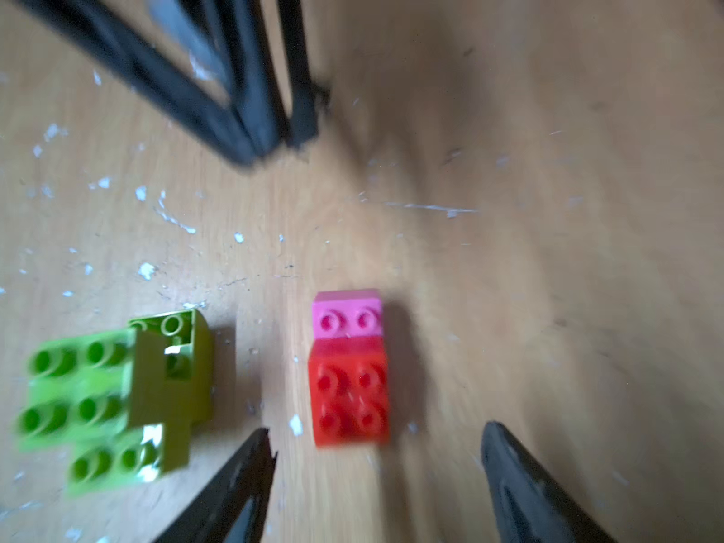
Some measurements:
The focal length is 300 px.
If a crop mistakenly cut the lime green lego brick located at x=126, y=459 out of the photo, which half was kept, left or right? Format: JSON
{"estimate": "right"}
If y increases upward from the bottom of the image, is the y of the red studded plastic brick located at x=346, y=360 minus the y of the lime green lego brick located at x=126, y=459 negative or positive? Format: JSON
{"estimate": "positive"}
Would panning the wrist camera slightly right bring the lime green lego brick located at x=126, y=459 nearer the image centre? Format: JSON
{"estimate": "no"}
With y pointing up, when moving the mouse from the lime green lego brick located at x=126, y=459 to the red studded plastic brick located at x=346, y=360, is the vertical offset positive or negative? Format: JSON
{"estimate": "positive"}
